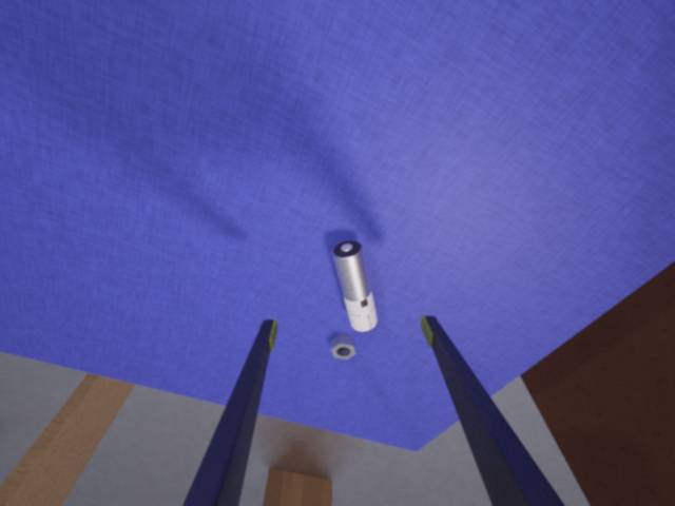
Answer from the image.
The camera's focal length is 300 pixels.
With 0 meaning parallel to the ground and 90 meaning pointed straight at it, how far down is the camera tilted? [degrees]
56

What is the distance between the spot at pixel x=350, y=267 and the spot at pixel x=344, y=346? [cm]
9.2

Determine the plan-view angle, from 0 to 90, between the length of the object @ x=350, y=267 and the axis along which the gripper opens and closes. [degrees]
78

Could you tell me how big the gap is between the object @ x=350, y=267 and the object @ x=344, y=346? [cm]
2.7

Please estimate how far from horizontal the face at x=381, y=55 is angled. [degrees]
0

